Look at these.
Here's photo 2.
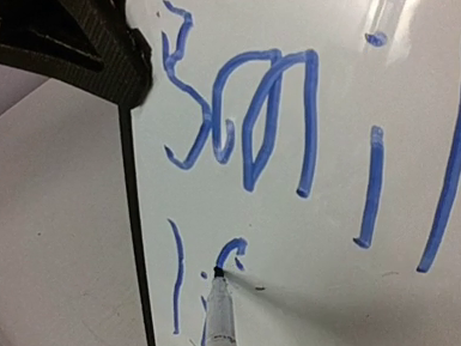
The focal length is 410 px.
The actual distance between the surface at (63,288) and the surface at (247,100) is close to 33 centimetres.
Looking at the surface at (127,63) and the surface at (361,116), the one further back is the surface at (127,63).
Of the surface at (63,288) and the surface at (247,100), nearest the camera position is the surface at (247,100).
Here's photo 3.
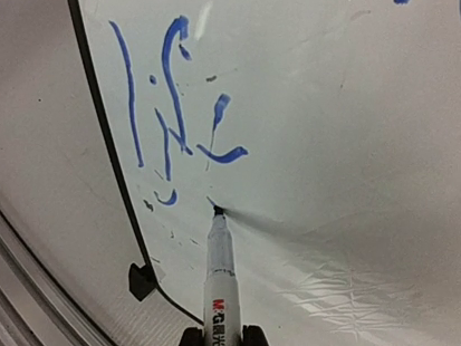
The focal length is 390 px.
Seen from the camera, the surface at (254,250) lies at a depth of 14 centimetres.
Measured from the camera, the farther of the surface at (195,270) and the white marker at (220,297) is the surface at (195,270).
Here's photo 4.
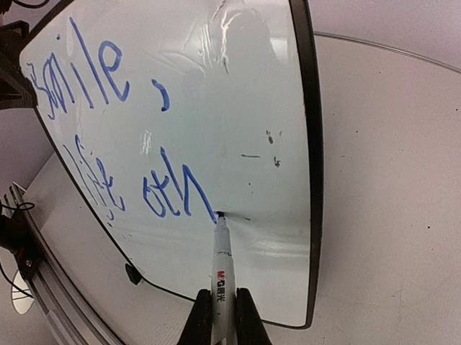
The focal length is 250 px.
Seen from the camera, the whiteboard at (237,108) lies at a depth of 10 centimetres.
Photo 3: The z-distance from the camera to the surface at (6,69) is 40 centimetres.
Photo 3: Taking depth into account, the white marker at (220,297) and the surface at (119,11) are 9 centimetres apart.
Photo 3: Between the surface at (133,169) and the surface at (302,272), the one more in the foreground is the surface at (302,272).
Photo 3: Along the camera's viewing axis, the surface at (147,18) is 10 centimetres out.
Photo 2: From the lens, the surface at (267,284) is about 12 centimetres away.
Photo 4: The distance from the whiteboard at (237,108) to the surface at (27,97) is 17 centimetres.
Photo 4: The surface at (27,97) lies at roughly 15 centimetres from the camera.
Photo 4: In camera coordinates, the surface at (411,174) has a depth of 28 centimetres.
